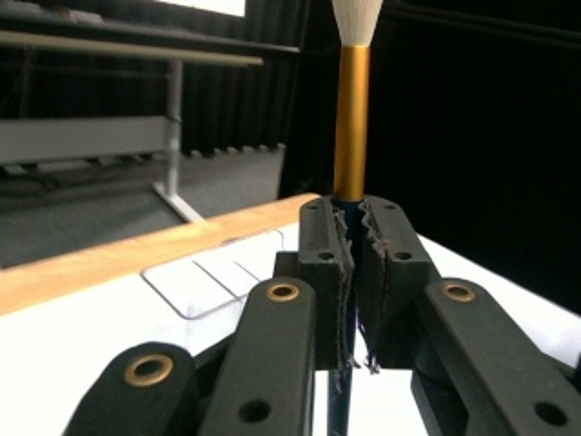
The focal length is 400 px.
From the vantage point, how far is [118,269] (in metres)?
0.464

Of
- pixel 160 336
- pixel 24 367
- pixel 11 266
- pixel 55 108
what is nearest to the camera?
pixel 24 367

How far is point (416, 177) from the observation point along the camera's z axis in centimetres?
137.8

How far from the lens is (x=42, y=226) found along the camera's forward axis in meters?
1.620

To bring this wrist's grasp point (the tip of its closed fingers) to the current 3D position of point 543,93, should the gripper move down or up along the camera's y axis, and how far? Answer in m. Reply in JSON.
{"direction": "up", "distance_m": 0.351}

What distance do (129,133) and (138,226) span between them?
0.402 meters

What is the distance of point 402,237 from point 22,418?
0.310 m

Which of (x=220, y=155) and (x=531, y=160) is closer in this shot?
(x=531, y=160)

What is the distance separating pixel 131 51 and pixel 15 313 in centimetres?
93.1

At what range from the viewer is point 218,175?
7.751 feet

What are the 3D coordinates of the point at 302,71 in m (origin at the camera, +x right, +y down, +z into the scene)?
(0.046, -0.548, 1.476)

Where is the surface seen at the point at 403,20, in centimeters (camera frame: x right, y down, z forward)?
(39.4, -68.2, 134.2)

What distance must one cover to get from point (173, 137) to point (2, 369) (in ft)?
5.232

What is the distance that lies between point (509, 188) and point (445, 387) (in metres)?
1.259

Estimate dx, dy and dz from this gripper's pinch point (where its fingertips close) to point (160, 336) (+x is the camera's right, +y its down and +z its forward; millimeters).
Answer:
(-132, 99, 247)

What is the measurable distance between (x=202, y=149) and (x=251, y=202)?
2.179 ft

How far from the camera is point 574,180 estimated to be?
1.021 metres

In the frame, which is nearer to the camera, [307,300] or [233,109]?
[307,300]

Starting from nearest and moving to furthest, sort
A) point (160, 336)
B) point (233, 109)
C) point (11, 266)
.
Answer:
point (160, 336) < point (11, 266) < point (233, 109)

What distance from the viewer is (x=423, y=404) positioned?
74mm

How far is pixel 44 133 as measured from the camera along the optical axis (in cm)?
152.6

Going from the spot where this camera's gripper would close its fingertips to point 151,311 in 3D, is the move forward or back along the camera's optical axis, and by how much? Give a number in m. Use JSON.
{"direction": "forward", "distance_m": 0.273}

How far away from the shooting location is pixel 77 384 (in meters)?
0.305

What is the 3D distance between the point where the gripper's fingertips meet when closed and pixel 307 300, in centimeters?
4.7

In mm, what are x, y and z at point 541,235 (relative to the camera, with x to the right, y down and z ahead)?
(731, 50, 1102)

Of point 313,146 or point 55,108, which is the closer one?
point 313,146

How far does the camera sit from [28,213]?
1.679 meters
